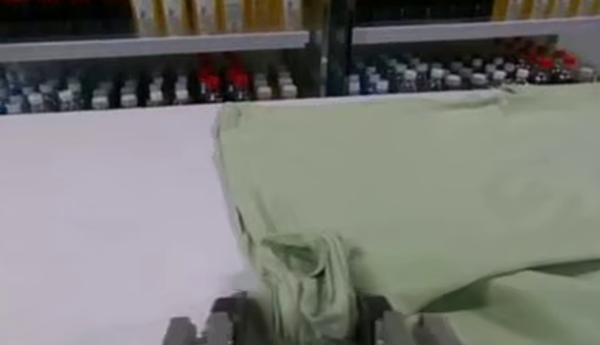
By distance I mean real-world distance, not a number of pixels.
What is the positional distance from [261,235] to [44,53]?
3.341ft

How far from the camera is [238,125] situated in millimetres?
432

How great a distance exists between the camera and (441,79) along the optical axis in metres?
1.351

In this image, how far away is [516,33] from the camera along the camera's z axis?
1.281 m

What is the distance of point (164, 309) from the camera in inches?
9.11

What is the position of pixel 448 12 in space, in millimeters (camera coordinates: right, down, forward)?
(400, -429, 1265)

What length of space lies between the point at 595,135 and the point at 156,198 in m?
0.397

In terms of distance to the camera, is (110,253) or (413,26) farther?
(413,26)

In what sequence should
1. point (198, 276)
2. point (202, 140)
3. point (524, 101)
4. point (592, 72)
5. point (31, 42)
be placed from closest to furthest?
point (198, 276) < point (202, 140) < point (524, 101) < point (31, 42) < point (592, 72)

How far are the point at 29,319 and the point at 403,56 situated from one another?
4.604ft

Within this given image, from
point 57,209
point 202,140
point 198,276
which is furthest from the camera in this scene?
point 202,140

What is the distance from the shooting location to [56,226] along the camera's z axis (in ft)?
0.954

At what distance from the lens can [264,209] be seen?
30.9 centimetres

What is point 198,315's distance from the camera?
0.228m

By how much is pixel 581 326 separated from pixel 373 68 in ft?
3.988

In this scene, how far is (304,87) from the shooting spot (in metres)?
1.248

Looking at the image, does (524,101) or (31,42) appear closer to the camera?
(524,101)

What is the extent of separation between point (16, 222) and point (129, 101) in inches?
36.63

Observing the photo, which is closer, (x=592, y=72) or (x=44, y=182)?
(x=44, y=182)

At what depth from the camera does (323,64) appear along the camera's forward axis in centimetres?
112.6

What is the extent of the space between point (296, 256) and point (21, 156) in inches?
10.69

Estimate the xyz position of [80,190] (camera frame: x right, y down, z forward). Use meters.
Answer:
(-0.167, 0.014, 0.329)

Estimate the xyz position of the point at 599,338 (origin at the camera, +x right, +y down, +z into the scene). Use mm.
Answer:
(163, 91, 247)
